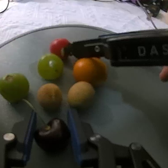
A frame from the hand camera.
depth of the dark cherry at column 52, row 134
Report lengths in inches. 3.8 in.
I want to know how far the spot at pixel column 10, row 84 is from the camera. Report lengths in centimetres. 11.1 cm.
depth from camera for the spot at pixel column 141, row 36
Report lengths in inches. 3.0 in.
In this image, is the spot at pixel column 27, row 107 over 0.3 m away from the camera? No.
